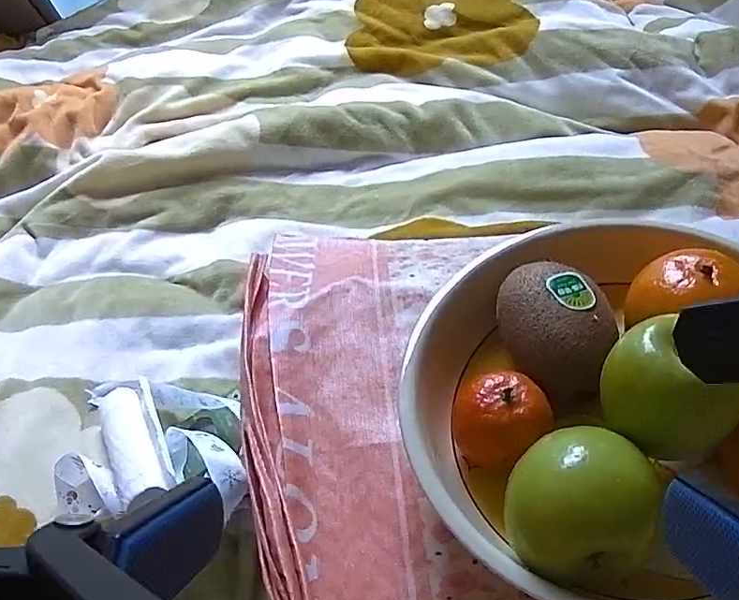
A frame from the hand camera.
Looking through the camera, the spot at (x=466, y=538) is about 21.7 cm away.
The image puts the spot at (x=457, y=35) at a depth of 89.0 cm.
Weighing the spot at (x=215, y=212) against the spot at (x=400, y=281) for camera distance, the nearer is the spot at (x=400, y=281).
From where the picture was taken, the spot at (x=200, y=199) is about 75.5 cm away.
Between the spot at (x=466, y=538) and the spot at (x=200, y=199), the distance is 61.0 cm.
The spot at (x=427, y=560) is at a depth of 24.8 cm.
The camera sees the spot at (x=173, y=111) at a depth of 85.8 cm.
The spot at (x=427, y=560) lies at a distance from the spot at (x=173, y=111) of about 75.1 cm.
